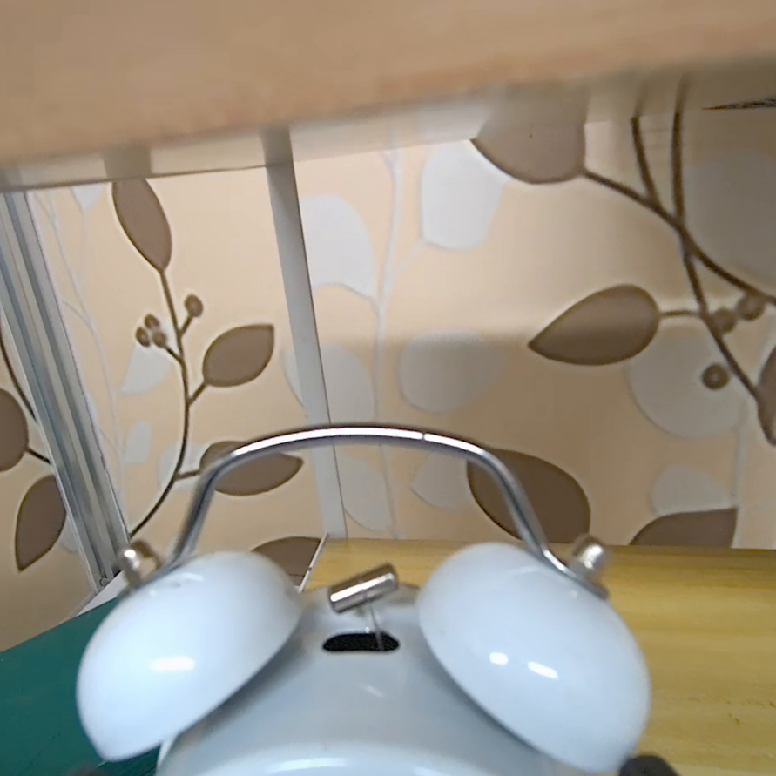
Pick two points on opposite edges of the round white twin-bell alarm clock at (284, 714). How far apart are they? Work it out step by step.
Real size ≈ 7.4 cm
Endpoints: (81, 715), (646, 714)
Apparent size = √((646 − 81)² + (715 − 714)²) = 565 px
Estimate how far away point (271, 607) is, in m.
0.081
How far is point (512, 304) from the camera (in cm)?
42.2
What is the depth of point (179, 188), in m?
0.462
